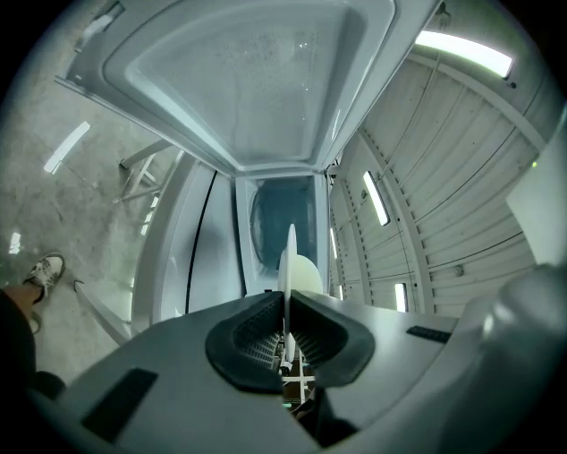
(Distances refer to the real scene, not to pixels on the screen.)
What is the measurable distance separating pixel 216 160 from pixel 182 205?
107 millimetres

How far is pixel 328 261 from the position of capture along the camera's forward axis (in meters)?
0.338

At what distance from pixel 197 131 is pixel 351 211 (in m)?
4.420

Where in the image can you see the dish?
(289, 262)

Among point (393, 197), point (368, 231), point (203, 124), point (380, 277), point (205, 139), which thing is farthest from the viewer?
point (368, 231)

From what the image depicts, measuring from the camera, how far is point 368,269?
10.357ft

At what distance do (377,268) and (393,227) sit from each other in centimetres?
111.3

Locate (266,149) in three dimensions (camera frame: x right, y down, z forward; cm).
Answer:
(-3.0, -13.9, 22.4)

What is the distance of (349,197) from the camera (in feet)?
13.513

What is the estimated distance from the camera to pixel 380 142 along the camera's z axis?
220.2 centimetres

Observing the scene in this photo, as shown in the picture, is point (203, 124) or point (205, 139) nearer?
point (203, 124)

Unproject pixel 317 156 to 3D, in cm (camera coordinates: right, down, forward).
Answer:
(6.3, -13.4, 23.4)

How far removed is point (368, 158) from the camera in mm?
2783

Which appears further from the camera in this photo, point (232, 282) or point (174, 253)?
point (232, 282)

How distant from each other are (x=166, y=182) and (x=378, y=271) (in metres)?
3.714

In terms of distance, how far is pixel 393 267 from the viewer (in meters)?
2.219

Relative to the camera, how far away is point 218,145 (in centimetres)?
18.9

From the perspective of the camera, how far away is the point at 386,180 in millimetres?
2022
